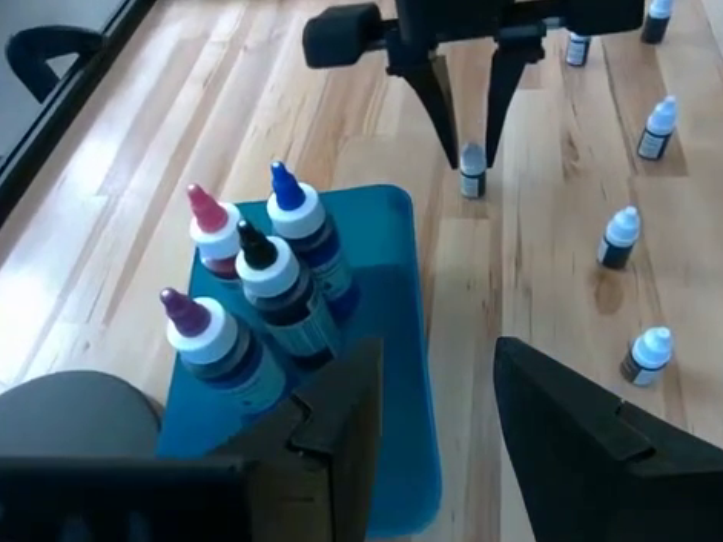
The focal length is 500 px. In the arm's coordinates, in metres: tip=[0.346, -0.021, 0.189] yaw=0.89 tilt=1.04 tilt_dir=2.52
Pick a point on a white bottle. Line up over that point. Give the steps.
White bottle: pixel (656, 137)
Going straight down, the gripper lands at: (461, 539)
Offset right in the image ≈ 0.157 m
Offset up in the image ≈ 0.246 m
Image right, in the arm's axes = (cos(yaw), sin(yaw)) = (cos(0.89), sin(0.89)) = (0.629, 0.777)
Image up, in the arm's axes = (-sin(yaw), cos(yaw)) = (-0.777, 0.629)
Move = offset right × image right + offset up × image up = 0.157 × (0.629, 0.777) + 0.246 × (-0.777, 0.629) = (-0.092, 0.277) m
Target = tip + move = (0.346, -0.021) + (-0.092, 0.277) = (0.254, 0.256) m
Length of the move = √((-0.092)² + 0.277²) = 0.292 m
Lined up before the move (within 0.02 m)? 0.292 ≥ 0.02, so no
